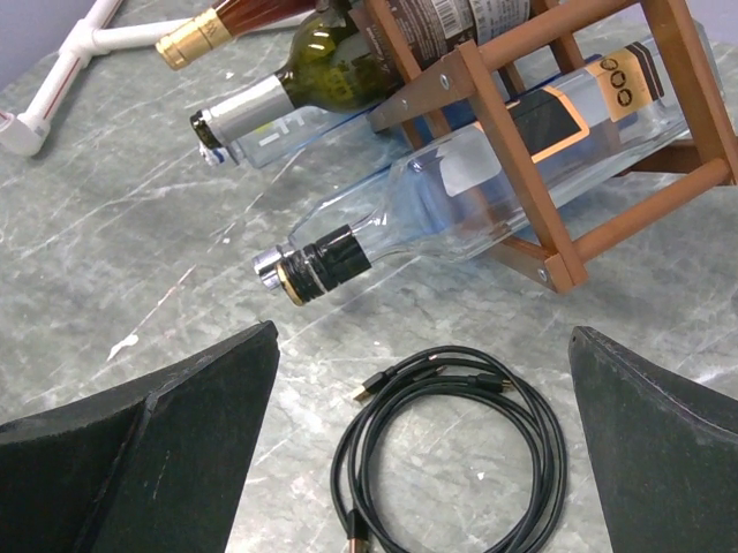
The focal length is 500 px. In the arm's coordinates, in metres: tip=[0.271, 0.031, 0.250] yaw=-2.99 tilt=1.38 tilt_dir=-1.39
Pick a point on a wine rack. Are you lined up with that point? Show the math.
Wine rack: at (714, 158)
Spot straight below the gripper: (490, 464)
Error right in the image ≈ 0.136 m
Error up in the image ≈ 0.125 m
Image right, in the arm's axes = (cos(yaw), sin(yaw)) = (cos(-2.99), sin(-2.99)) = (-0.989, -0.151)
Image up, in the arm's axes = (-sin(yaw), cos(yaw)) = (0.151, -0.989)
Move = error right × image right + error up × image up = 0.136 × (-0.989, -0.151) + 0.125 × (0.151, -0.989) = (-0.116, -0.144) m
Goal = tip + move = (0.271, 0.031) + (-0.116, -0.144) = (0.155, -0.113) m
Length of the move = √((-0.116)² + (-0.144)²) = 0.185 m
Lined up (within 0.02 m)? 0.185 ≥ 0.02, so no
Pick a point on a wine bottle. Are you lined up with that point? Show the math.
Wine bottle: at (195, 37)
Spot straight below the gripper: (490, 464)
Error right in the image ≈ -0.234 m
Error up in the image ≈ 0.341 m
Image right, in the arm's axes = (cos(yaw), sin(yaw)) = (cos(-2.99), sin(-2.99)) = (-0.989, -0.151)
Image up, in the arm's axes = (-sin(yaw), cos(yaw)) = (0.151, -0.989)
Move = error right × image right + error up × image up = -0.234 × (-0.989, -0.151) + 0.341 × (0.151, -0.989) = (0.283, -0.302) m
Goal = tip + move = (0.271, 0.031) + (0.283, -0.302) = (0.554, -0.271) m
Length of the move = √(0.283² + (-0.302)²) = 0.414 m
Lined up (within 0.02 m)? 0.414 ≥ 0.02, so no
